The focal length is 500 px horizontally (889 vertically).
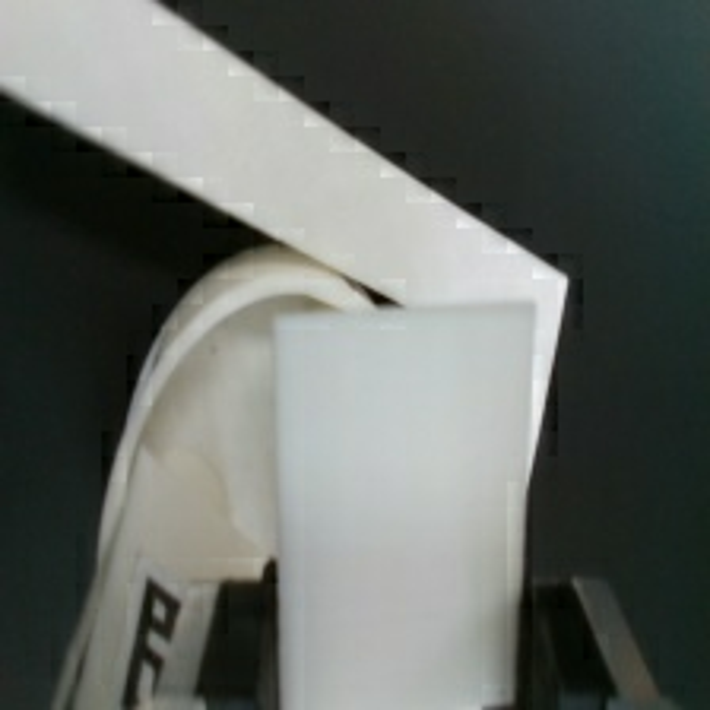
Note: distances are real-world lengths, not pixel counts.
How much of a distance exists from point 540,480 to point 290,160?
14.5 centimetres

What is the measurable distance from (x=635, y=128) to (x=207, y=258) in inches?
6.85

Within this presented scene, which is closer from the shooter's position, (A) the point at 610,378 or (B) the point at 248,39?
(B) the point at 248,39

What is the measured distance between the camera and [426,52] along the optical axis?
0.172 m

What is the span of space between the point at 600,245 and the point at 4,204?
21.2 centimetres

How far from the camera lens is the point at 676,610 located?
26.7 cm

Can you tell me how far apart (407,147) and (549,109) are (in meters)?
0.060

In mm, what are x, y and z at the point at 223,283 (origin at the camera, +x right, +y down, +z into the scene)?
(-32, -9, 116)

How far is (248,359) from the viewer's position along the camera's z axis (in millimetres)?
156

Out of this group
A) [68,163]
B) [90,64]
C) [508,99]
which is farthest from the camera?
[508,99]

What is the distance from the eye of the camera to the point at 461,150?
0.598 feet

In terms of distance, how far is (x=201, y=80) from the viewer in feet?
0.395

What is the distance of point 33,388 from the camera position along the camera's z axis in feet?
0.477

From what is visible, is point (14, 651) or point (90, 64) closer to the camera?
point (90, 64)

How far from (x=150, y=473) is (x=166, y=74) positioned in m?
0.054

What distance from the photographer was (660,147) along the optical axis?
0.706ft

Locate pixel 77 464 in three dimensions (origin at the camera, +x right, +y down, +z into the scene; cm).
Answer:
(-8.6, 2.0, 15.2)

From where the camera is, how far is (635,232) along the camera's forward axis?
0.218 meters

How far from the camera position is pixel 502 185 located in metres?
0.191

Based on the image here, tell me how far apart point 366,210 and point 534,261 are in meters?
0.061

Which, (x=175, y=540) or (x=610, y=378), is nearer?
(x=175, y=540)

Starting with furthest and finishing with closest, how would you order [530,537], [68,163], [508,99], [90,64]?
[530,537] > [508,99] > [68,163] > [90,64]

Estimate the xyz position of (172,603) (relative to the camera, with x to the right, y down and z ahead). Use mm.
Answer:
(-41, 31, 110)
